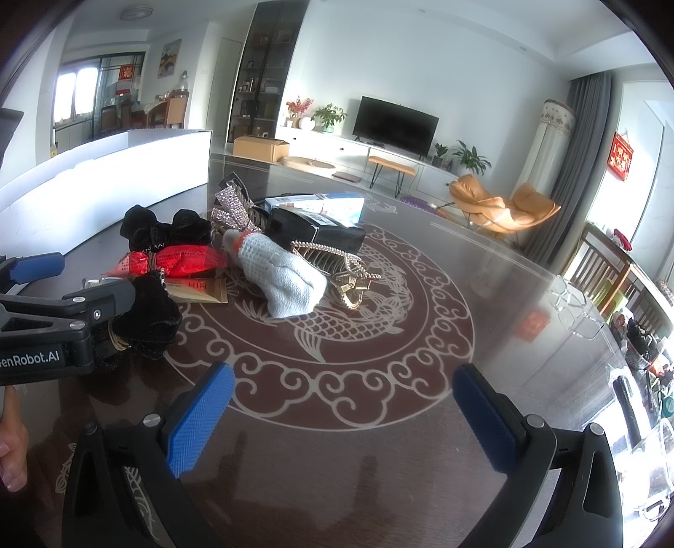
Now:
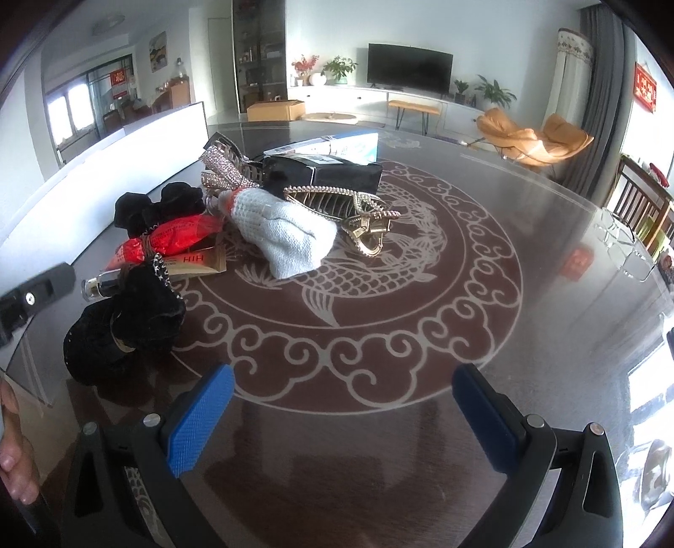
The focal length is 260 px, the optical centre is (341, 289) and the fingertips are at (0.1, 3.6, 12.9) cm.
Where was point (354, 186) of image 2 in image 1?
[343, 246]
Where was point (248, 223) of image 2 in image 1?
[254, 265]
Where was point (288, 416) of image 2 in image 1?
[284, 430]
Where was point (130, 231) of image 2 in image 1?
[133, 243]
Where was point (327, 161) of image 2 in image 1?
[325, 222]
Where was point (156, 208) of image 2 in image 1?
[166, 229]
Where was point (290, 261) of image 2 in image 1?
[289, 304]
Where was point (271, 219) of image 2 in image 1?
[279, 267]
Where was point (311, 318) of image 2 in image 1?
[303, 353]
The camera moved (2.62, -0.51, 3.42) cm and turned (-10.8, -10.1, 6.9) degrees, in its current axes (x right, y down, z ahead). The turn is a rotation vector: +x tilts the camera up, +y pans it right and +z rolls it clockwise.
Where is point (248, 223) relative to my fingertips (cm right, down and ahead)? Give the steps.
Same point in image 1: (254, 265)
Lens distortion: small
With the camera's turn undone = (254, 265) rotated by (10.8, 10.1, -6.9) degrees = (296, 224)
Shift in x = 296 - 248 = 48 px
Pixels from centre = 296 - 341 = -45 px
Depth = (focal length * move right - pixels from centre * move ahead) / shift = (260 * 2.62 - (-45) * 3.42) / 48 = (681.2 - (-153.9)) / 48 = 835.1 / 48 = 17.4 cm
Right of the camera: about -6.7 cm
Down from the camera: about -4.8 cm
Offset = (right, down, depth) - fingertips = (-6.7, -4.8, 17.4) - (0.1, 3.6, 12.9) = (-6.8, -8.4, 4.5) cm
Between the fingers? no
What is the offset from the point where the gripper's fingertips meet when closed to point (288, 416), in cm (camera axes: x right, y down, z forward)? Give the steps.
Same point in image 1: (284, 430)
Lens distortion: large, but it mostly cancels out here
With the camera's turn undone = (284, 430) rotated by (10.8, 10.1, -6.9) degrees = (346, 373)
Shift in x = 346 - 288 = 58 px
Pixels from centre = 346 - 341 = 5 px
Depth = (focal length * move right - pixels from centre * move ahead) / shift = (260 * 2.62 - 5 * 3.42) / 58 = (681.2 - 17.1) / 58 = 664.1 / 58 = 11.5 cm
Right of the camera: about -2.6 cm
Down from the camera: about 6.3 cm
Offset = (right, down, depth) - fingertips = (-2.6, 6.3, 11.5) - (0.1, 3.6, 12.9) = (-2.7, 2.7, -1.4) cm
Between the fingers? no
